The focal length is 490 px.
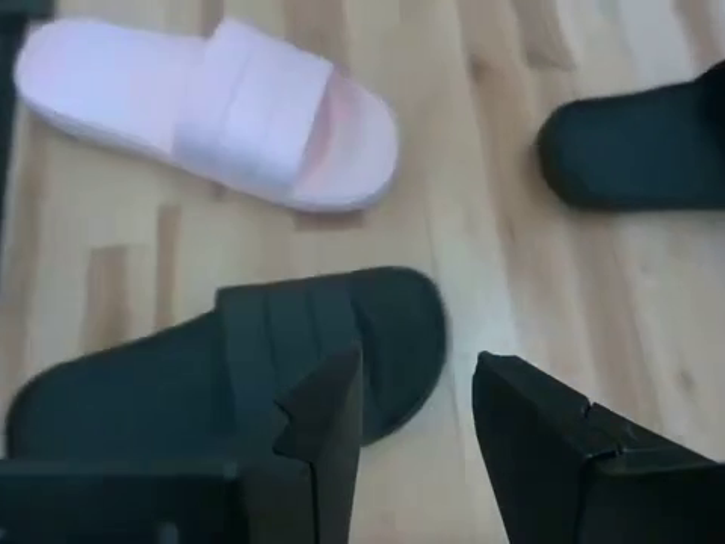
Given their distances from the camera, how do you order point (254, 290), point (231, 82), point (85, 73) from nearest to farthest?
point (254, 290) → point (231, 82) → point (85, 73)

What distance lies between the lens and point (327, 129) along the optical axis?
299 millimetres

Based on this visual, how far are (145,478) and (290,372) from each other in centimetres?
21.3

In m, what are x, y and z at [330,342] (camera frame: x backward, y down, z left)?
(-0.252, 0.036, 0.017)

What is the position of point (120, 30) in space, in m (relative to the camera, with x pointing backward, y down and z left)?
(-0.326, -0.160, 0.161)

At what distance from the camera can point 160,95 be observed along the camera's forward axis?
1.024ft

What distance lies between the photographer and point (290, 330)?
0.814 feet

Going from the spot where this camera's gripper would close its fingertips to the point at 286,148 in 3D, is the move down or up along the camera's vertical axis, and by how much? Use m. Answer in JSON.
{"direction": "up", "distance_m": 0.090}

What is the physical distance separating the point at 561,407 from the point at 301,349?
0.612 ft

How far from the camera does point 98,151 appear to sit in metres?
0.33

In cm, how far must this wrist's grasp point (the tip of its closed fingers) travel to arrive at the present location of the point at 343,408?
3.8

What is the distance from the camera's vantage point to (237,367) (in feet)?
0.78

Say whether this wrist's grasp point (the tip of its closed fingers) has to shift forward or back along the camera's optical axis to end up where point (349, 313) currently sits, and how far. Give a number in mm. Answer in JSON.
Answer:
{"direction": "forward", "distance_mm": 146}

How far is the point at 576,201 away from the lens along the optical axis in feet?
1.04

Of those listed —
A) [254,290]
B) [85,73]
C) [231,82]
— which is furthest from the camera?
[85,73]

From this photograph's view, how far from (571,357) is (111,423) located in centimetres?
26.8

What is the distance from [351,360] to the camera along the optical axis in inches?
3.72

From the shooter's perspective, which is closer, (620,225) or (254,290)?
(254,290)

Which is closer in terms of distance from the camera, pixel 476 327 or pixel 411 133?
pixel 476 327

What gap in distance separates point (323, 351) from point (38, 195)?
224 millimetres

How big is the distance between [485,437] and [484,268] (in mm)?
231

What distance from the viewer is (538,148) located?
12.89 inches

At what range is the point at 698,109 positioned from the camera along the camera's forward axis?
328 millimetres

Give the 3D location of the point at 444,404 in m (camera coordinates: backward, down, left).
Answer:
(-0.289, 0.078, -0.049)

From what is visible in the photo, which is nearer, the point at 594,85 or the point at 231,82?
the point at 231,82

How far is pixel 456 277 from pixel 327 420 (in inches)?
9.97

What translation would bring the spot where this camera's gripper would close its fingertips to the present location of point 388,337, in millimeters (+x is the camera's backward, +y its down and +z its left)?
(-159, 17, -2)
